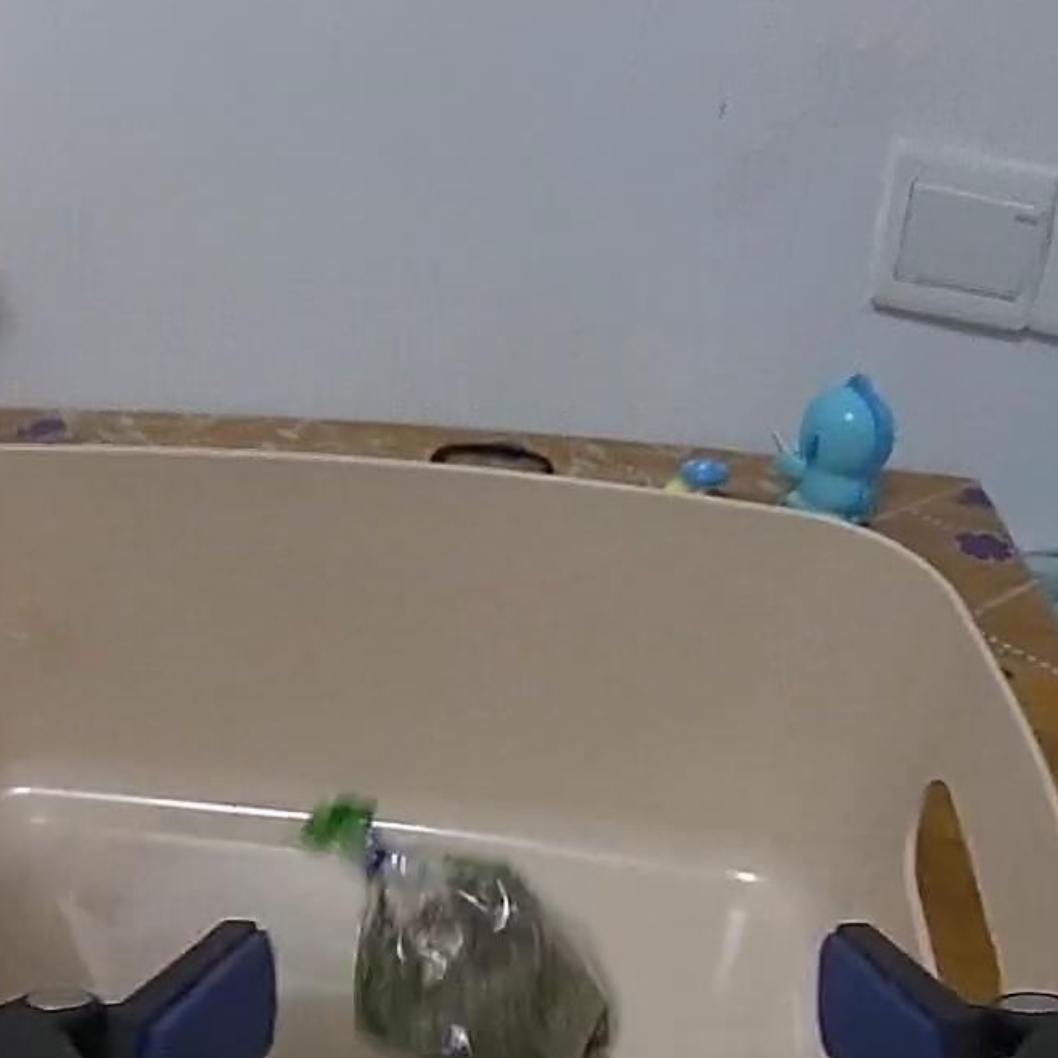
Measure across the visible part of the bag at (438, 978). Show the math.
Physical span ≈ 5.5 cm
Opposite edges: (406, 1053), (491, 859)
Apparent span = √((491 - 406)² + (1053 - 859)²) = 212 px
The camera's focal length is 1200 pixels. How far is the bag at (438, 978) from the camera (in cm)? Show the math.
Distance = focal length × physical span / apparent span = 1200 × 5.5 / 212 = 31.1 cm
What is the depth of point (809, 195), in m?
0.56
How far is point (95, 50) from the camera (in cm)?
51.3
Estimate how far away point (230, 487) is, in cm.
31.6
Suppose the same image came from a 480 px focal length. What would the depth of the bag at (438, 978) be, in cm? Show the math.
Distance = focal length × physical span / apparent span = 480 × 5.5 / 212 = 12.5 cm
